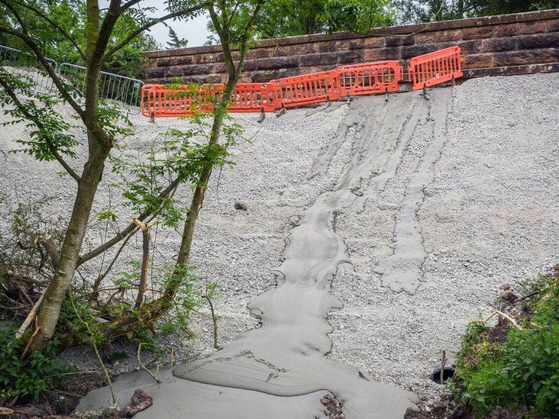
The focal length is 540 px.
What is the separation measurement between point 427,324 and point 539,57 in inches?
364

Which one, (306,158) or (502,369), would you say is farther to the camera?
(306,158)

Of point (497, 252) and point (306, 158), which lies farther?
point (306, 158)

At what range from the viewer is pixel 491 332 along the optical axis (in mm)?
5863

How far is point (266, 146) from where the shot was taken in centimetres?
1216

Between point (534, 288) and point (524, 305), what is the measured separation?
1.73ft

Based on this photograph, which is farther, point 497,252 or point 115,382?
point 497,252

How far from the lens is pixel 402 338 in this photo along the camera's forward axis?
6.30 m

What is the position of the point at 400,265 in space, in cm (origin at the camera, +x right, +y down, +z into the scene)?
(176, 81, 778)

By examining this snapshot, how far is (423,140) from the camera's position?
11.1 meters

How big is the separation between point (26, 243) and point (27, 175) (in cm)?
483

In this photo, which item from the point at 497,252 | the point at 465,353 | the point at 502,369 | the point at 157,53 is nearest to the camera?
the point at 502,369

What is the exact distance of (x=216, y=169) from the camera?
11427mm

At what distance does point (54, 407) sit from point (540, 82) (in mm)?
11515

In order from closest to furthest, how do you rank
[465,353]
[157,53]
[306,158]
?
[465,353] < [306,158] < [157,53]

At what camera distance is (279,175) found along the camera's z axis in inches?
431

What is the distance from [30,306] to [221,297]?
2.45 metres

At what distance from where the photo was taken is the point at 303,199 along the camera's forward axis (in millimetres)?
9943

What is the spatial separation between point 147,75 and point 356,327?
12.7 meters

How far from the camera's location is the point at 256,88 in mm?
14369

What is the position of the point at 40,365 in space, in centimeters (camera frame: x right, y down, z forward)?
(-239, 156, 548)

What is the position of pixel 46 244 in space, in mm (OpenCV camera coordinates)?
(-2552, 386, 6029)

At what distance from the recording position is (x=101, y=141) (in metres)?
5.55
